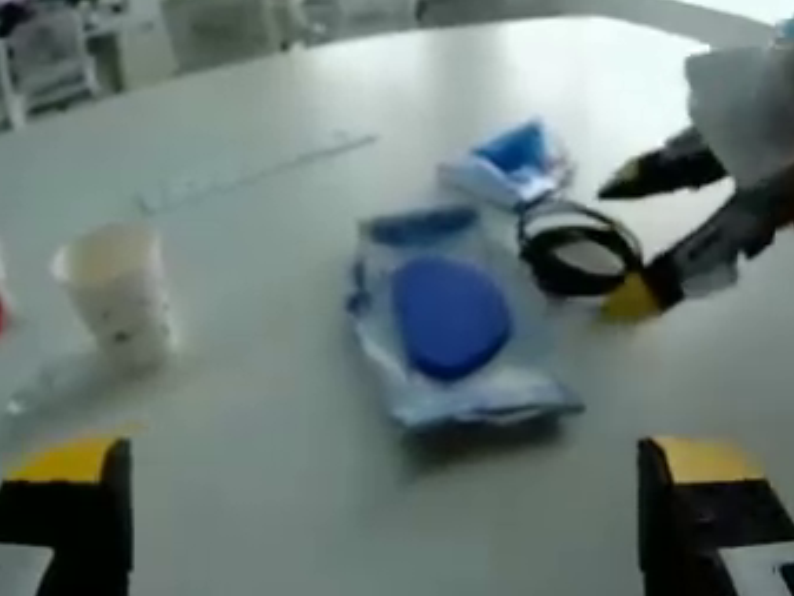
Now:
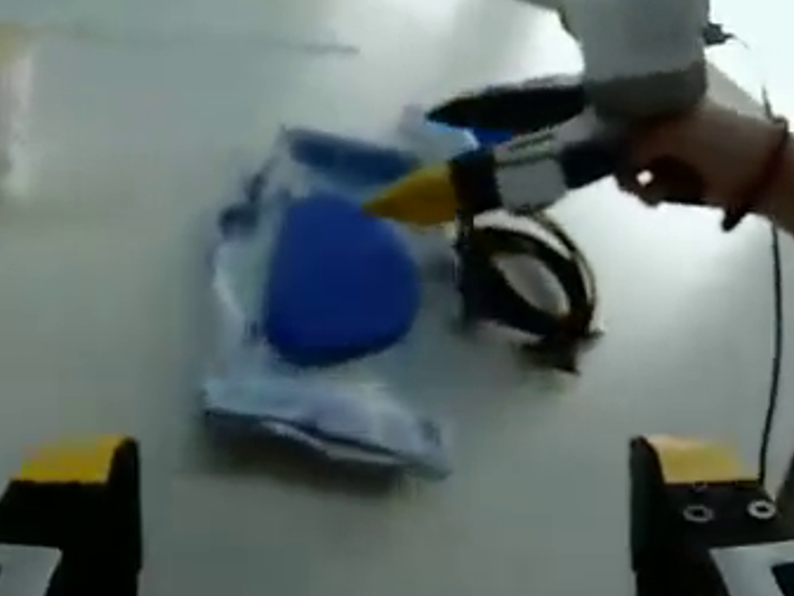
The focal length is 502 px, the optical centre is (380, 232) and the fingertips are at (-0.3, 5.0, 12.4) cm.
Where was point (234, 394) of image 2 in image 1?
[421, 411]
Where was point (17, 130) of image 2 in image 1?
[164, 301]
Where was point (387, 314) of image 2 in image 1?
[495, 321]
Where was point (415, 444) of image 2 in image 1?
[555, 396]
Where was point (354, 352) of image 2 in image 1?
[484, 355]
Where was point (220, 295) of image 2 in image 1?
[374, 356]
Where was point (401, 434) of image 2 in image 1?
[544, 393]
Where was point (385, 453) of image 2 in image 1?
[537, 407]
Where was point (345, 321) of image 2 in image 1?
[469, 337]
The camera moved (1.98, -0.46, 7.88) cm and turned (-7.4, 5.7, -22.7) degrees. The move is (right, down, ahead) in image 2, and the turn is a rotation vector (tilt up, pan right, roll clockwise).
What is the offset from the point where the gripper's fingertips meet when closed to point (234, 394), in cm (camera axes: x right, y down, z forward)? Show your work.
In image 1: (421, 411)
Lens distortion: too large to triangulate
Depth ≈ 17.2 cm
Right of the camera ≈ -5.4 cm
Down from the camera ≈ 5.9 cm
Offset = (right, down, depth) - fingertips = (-5.4, 5.9, 17.2) - (-0.3, 5.0, 12.4) = (-5.1, 0.9, 4.8) cm
Between the fingers? no
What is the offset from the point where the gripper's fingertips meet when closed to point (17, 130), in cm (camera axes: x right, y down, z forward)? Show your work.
In image 1: (164, 301)
Lens distortion: too large to triangulate
Depth ≈ 20.2 cm
Right of the camera ≈ -18.4 cm
Down from the camera ≈ -5.2 cm
Offset = (right, down, depth) - fingertips = (-18.4, -5.2, 20.2) - (-0.3, 5.0, 12.4) = (-18.1, -10.2, 7.8) cm
Between the fingers? no
